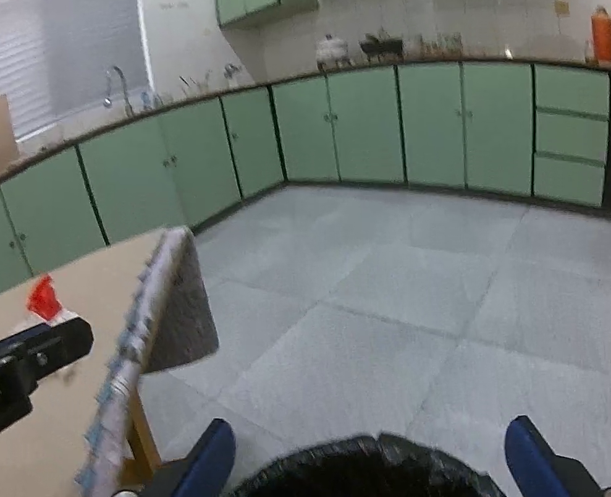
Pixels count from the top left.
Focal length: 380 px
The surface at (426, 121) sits 1.9 m from the camera.
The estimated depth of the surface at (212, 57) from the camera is 2.6 m.
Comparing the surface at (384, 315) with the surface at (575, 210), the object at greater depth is the surface at (575, 210).
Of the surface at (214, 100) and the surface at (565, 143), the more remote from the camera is the surface at (214, 100).
